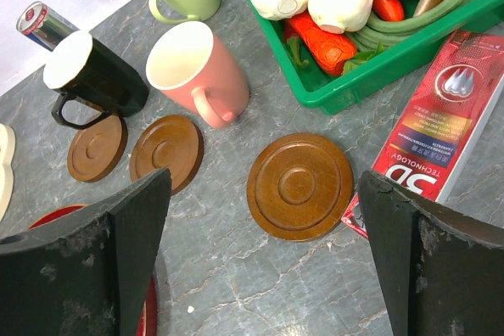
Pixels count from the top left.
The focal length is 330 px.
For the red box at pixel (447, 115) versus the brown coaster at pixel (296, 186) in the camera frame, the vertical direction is up.
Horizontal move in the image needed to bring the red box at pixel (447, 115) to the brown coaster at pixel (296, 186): left.
